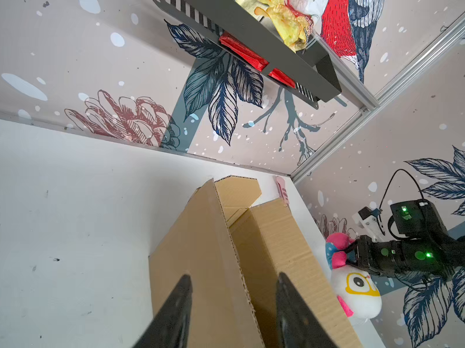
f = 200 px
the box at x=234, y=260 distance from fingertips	10.1 centimeters.
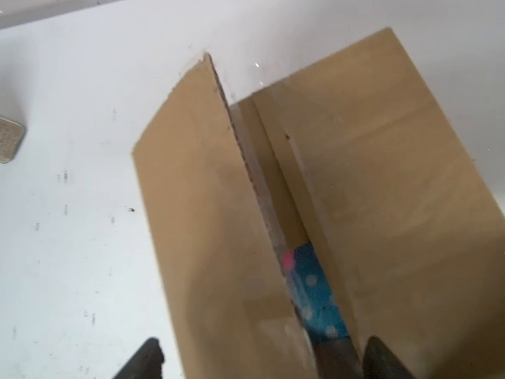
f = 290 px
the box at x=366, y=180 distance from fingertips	6.9 centimeters.
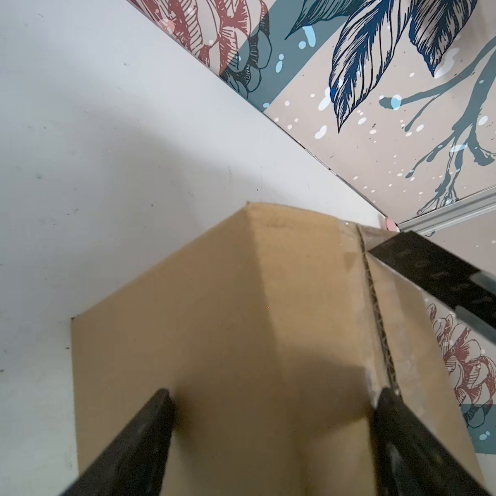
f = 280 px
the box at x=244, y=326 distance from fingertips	3.6 centimeters.
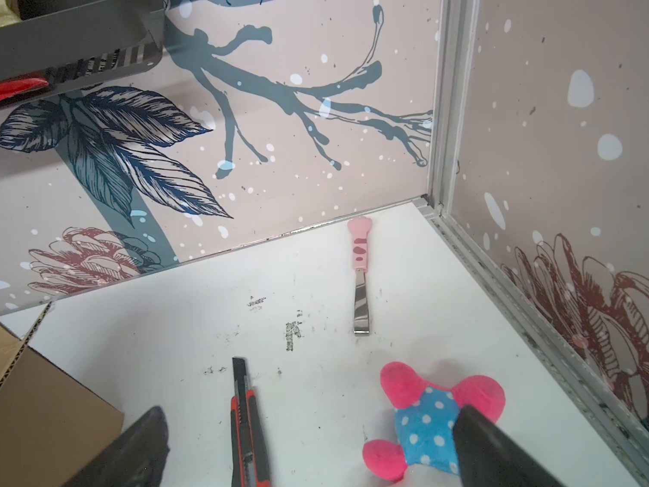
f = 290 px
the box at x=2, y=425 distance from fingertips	28.4 centimeters.
